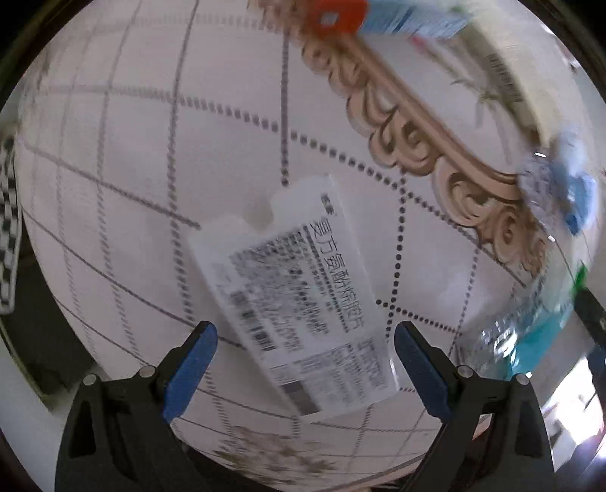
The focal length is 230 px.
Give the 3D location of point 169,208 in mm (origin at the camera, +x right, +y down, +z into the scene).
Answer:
(-73, -27, 111)

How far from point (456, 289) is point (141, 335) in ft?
0.738

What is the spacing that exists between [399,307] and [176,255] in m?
0.135

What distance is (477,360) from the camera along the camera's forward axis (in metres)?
0.151

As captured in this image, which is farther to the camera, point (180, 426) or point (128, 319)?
point (180, 426)

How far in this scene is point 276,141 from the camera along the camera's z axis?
0.105 meters

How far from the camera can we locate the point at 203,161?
10.5 centimetres

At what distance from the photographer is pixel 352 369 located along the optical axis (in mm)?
138

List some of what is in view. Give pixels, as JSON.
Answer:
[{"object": "red-and-blue carton", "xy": [378, 14]}]

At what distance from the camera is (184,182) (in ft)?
0.353

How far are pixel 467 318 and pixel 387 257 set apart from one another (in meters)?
0.092

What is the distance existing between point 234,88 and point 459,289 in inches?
7.21

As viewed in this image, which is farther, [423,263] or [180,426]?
[180,426]

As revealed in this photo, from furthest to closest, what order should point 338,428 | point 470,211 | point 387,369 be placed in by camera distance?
point 338,428
point 387,369
point 470,211

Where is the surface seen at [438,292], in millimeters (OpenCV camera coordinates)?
(86, 23, 129)

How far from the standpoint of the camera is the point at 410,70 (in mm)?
92

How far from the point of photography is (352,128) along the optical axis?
4.07 inches

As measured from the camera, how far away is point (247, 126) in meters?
0.102
